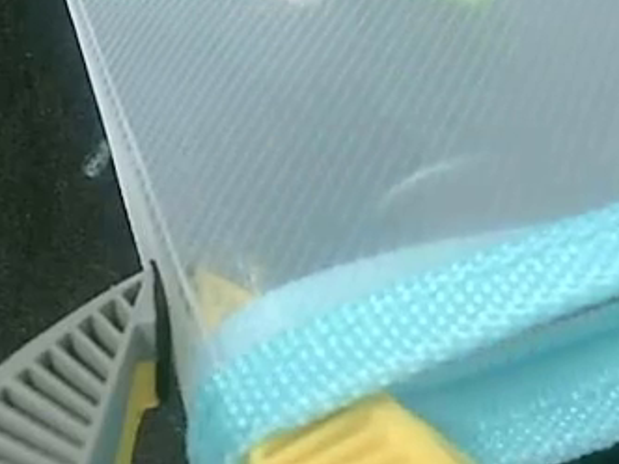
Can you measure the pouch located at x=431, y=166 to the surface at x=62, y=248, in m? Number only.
0.129
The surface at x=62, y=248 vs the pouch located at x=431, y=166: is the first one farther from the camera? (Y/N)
Y
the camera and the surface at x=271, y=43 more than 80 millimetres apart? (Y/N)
Y
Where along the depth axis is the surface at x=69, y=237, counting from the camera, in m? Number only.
0.252
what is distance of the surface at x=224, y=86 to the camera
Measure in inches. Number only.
7.0
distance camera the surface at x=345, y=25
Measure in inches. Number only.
7.3
